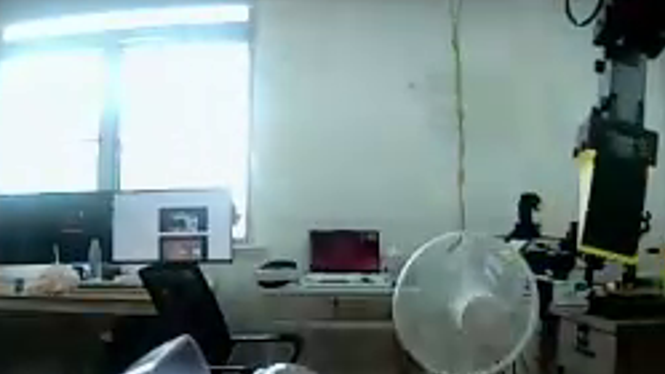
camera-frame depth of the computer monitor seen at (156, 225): 98.8 inches
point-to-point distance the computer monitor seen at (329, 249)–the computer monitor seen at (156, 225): 31.7 inches
